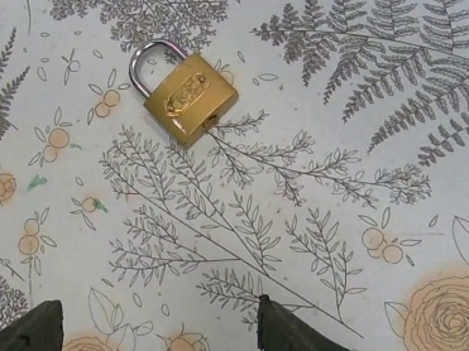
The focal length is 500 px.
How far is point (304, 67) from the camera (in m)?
0.234
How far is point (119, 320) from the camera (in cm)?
25.2
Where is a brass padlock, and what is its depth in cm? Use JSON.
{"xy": [192, 97], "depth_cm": 23.7}
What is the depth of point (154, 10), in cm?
26.2
